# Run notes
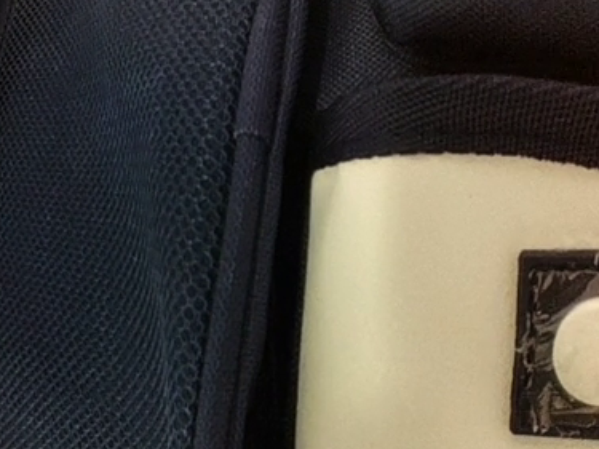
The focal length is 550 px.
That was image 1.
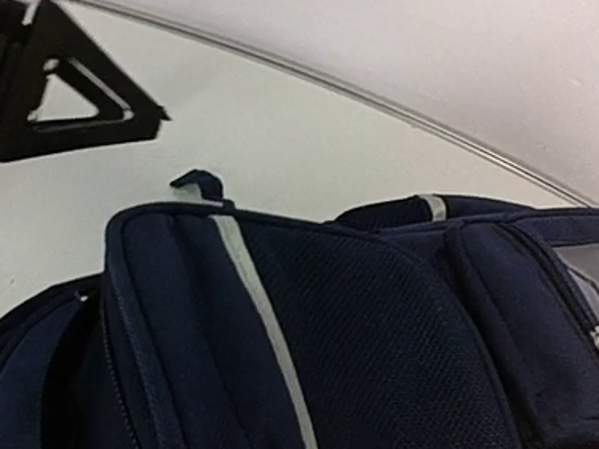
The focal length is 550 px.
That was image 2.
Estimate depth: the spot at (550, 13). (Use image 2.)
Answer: 42.2cm.
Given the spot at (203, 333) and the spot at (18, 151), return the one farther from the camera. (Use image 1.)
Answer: The spot at (18, 151).
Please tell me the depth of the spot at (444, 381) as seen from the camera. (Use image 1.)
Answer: 6.7cm.
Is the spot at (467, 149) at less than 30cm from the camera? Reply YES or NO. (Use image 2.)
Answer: NO.
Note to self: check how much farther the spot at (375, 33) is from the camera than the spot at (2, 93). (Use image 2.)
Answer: 32.8cm.
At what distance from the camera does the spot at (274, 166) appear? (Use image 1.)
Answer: 8.0cm.
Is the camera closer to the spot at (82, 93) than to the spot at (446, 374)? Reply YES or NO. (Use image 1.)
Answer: NO.
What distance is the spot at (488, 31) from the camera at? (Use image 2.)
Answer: 46.0cm.
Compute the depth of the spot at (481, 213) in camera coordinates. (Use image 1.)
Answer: 6.7cm.
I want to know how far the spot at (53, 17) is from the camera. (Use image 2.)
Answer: 19.2cm.
